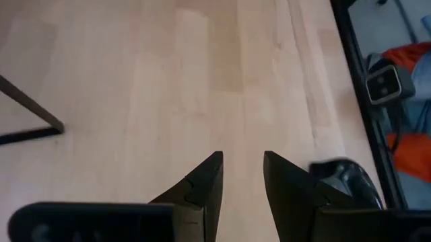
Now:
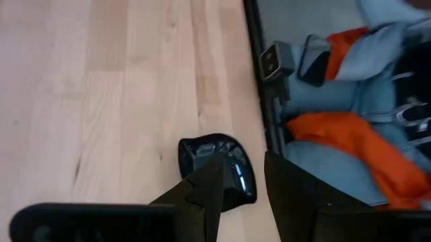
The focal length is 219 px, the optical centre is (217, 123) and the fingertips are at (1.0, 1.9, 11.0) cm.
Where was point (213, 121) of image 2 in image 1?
[326, 142]
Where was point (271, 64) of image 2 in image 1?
[384, 88]
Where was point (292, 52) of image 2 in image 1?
[411, 77]
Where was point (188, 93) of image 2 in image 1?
[301, 114]
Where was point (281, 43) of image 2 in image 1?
[397, 67]
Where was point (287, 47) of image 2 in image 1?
[404, 71]
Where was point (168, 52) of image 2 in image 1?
[279, 72]
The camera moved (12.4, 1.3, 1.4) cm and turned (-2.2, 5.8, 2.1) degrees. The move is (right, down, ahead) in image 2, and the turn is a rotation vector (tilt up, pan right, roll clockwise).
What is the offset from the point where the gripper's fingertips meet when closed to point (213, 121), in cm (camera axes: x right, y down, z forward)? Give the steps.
In image 1: (326, 142)
Lens distortion: small
Without the rotation = (326, 142) rotated by (2.2, -5.8, -2.1) degrees = (300, 129)
Disparity in x = 300 - 213 = 87 px
Pixels from centre = 300 - 217 = 83 px
Depth = (focal length * move right - pixels from centre * move ahead) / disparity = (219 * 12.4 - 83 * 1.4) / 87 = (2715.6 - 116.2) / 87 = 2599.4 / 87 = 29.9 cm
Right of the camera = (x - centre x) * depth / focal length = (213 - 217) * 29.9 / 219 = -0.5 cm
Down from the camera = (y - centre y) * depth / focal length = (121 - 123) * 29.9 / 219 = -0.3 cm
From the fingertips = (right, down, depth) - fingertips = (-0.5, -0.3, 29.9) - (1.0, 1.9, 11.0) = (-1.5, -2.2, 18.9) cm
Would the fingertips close on that exact spot? no
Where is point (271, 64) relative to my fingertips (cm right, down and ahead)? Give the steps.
In image 1: (384, 88)
Lens distortion: small
Without the rotation = (384, 88) rotated by (2.2, -5.8, -2.1) degrees = (351, 77)
Disparity in x = 351 - 271 = 80 px
Pixels from centre = 351 - 217 = 134 px
Depth = (focal length * move right - pixels from centre * move ahead) / disparity = (219 * 12.4 - 134 * 1.4) / 80 = (2715.6 - 187.6) / 80 = 2528 / 80 = 31.6 cm
Right of the camera = (x - centre x) * depth / focal length = (271 - 217) * 31.6 / 219 = 7.8 cm
Down from the camera = (y - centre y) * depth / focal length = (64 - 123) * 31.6 / 219 = -8.5 cm
From the fingertips = (right, down, depth) - fingertips = (7.8, -8.5, 31.6) - (1.0, 1.9, 11.0) = (6.8, -10.4, 20.6) cm
Would the fingertips close on that exact spot? no
